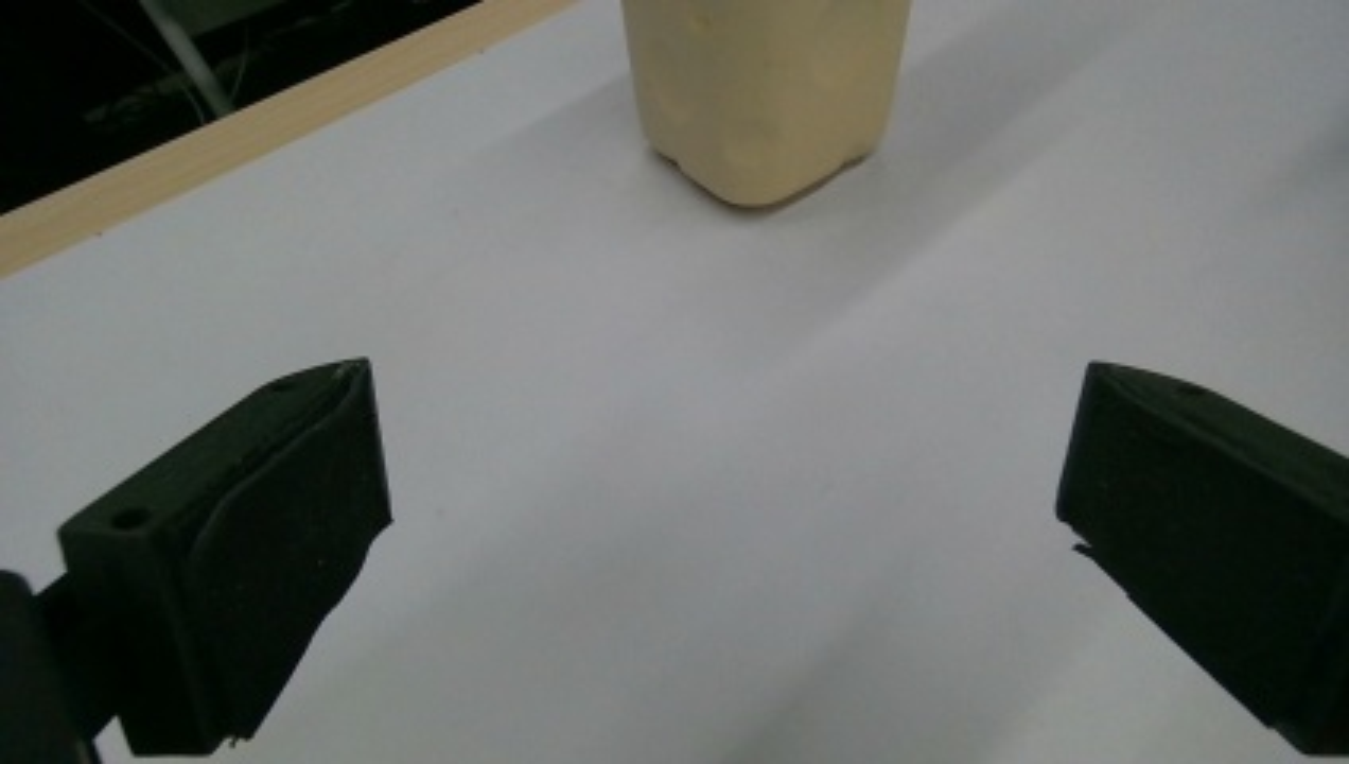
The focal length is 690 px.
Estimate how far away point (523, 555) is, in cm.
19.0
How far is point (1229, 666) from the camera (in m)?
0.070
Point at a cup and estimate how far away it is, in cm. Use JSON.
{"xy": [765, 87], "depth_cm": 22.1}
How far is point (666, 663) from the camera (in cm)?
17.0
